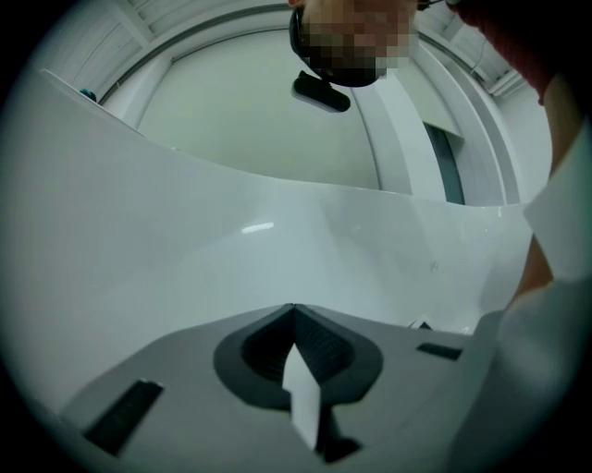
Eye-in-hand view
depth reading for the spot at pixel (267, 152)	53.4 cm.
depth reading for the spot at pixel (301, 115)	54.5 cm.
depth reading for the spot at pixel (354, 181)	55.5 cm.
